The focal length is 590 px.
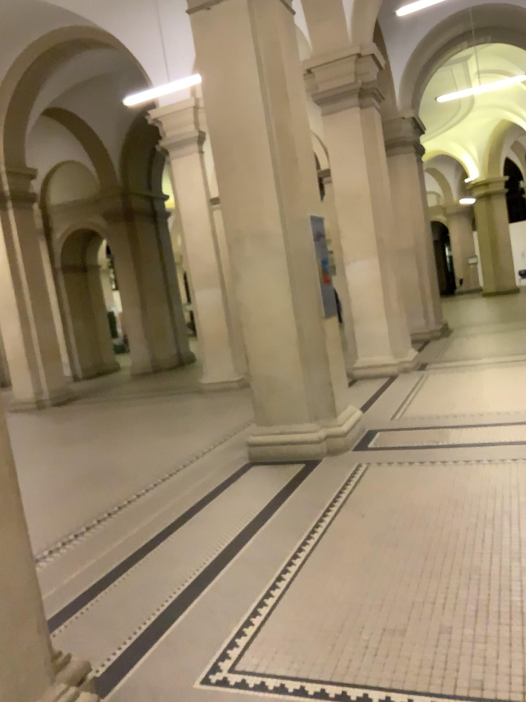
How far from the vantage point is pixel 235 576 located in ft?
10.2

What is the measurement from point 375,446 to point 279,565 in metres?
2.06

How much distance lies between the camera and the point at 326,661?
2268mm

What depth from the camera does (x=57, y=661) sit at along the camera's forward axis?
2105 mm

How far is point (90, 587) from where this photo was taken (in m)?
3.20

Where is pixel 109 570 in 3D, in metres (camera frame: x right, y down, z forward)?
(-0.88, 1.31, 3.41)

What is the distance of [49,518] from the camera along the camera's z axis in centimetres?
452

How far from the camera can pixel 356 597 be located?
270 cm

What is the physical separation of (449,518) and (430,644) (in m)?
1.21

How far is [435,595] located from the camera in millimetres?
2621

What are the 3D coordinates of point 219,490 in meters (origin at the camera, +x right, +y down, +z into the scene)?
(-0.33, 1.16, 4.63)

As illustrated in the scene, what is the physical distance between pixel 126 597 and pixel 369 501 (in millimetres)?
1636

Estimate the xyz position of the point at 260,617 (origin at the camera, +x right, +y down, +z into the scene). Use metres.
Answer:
(-0.01, 1.23, 2.65)

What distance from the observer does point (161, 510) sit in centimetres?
441

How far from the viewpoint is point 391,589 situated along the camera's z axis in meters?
2.73
